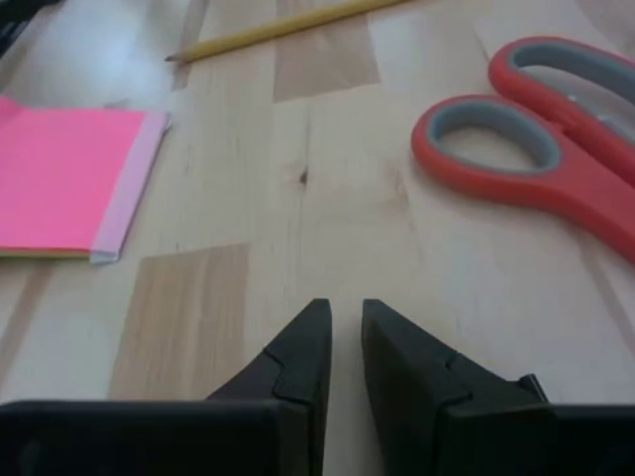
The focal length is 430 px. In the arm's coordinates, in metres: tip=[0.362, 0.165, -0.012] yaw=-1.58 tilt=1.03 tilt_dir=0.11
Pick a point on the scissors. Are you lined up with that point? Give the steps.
Scissors: pixel (597, 158)
Going straight down, the gripper lands at: (351, 324)
Error right in the picture ≈ 0.075 m
Error up in the picture ≈ 0.043 m
Picture right, in the arm's axes = (cos(yaw), sin(yaw)) = (cos(-1.58), sin(-1.58)) = (-0.009, -1.000)
Picture up, in the arm's axes = (-sin(yaw), cos(yaw)) = (1.000, -0.009)
Move = error right × picture right + error up × picture up = 0.075 × (-0.009, -1.000) + 0.043 × (1.000, -0.009) = (0.042, -0.075) m
Target = tip + move = (0.362, 0.165) + (0.042, -0.075) = (0.404, 0.090) m
Distance to move = √(0.042² + (-0.075)²) = 0.086 m
Lined up (within 0.02 m)? 0.086 ≥ 0.02, so no
